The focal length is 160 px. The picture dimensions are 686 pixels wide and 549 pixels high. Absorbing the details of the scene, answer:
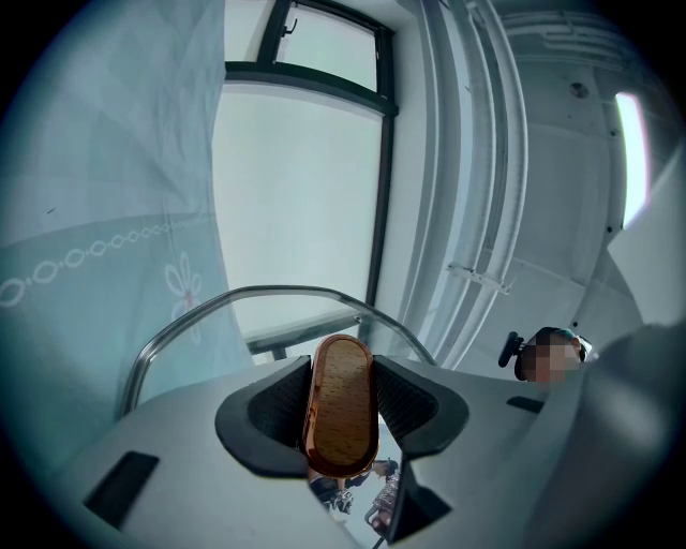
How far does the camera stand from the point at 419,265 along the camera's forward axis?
1.154m

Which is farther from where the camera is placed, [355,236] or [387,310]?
[387,310]

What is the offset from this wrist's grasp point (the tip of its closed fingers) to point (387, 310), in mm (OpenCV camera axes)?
(367, 235, 1223)

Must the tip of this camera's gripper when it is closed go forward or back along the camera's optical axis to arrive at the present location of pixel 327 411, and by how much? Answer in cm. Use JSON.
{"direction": "back", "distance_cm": 3.7}

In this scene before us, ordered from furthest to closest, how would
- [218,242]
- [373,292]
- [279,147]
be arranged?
[373,292]
[279,147]
[218,242]

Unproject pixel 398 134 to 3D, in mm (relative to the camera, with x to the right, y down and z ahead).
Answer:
(397, -1021, 920)

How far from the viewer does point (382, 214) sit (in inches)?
46.29

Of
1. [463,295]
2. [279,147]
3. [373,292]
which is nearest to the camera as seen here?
[279,147]

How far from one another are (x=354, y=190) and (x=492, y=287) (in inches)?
43.20

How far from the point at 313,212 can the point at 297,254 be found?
11.19 inches

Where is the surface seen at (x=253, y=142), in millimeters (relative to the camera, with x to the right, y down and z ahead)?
(-473, -712, 653)

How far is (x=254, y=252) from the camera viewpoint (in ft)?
2.890

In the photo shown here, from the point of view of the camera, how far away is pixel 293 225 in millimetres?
940

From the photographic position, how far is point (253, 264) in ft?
2.953

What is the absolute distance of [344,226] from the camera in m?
1.116

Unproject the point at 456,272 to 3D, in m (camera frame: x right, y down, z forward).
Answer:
(0.768, -0.023, 0.978)

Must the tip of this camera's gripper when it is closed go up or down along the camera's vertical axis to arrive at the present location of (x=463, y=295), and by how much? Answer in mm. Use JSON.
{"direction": "down", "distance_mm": 79}

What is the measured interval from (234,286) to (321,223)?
2.208 ft

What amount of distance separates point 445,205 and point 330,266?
93.5cm

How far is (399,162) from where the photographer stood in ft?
3.218

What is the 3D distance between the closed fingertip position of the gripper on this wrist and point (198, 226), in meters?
0.438

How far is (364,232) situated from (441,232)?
22.24 inches

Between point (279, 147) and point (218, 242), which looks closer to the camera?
point (218, 242)

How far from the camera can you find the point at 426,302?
125.7 cm

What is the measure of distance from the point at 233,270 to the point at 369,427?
102.8cm

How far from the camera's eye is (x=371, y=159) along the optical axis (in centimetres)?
101.7

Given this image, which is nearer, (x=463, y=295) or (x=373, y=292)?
(x=463, y=295)
